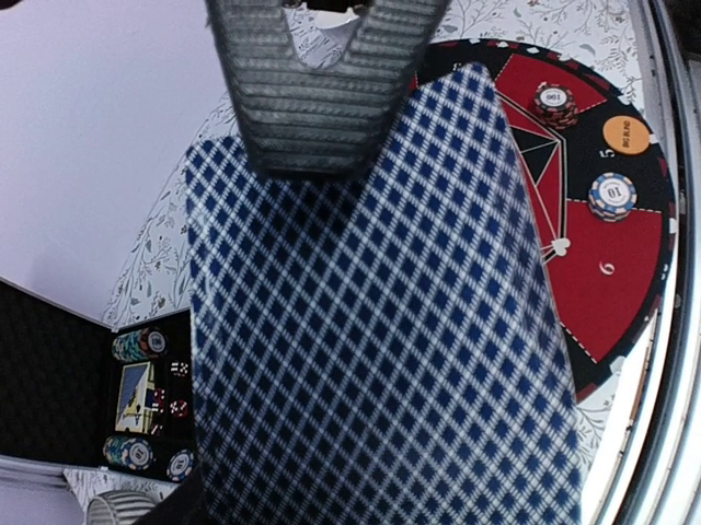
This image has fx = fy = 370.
Operator: what's the real distance pixel <117, 417> to pixel <68, 453>
Robot: 8.6 centimetres
Operator: Camera distance of pixel <68, 453>?
Robot: 32.8 centimetres
Operator: Which has the larger depth value, pixel <356, 242> or pixel <643, 98>?
Robot: Pixel <643, 98>
